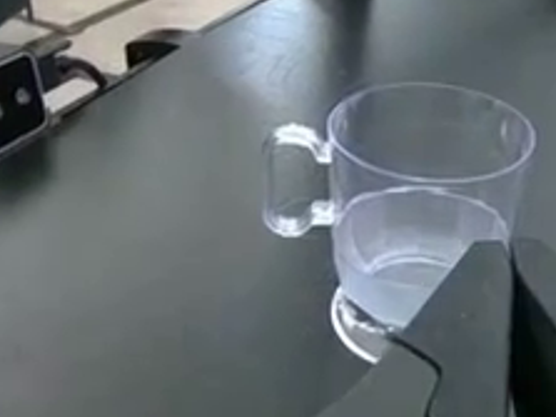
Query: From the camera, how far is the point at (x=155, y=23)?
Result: 277.3 cm
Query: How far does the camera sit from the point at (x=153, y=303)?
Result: 33.8 cm
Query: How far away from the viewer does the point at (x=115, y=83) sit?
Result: 50.8 cm
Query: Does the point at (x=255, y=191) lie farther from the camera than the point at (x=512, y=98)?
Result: no
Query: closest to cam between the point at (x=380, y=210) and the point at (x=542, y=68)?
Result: the point at (x=380, y=210)
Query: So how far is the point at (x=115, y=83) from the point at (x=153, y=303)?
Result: 21.0 cm
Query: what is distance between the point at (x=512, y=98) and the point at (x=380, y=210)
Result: 25.2 cm
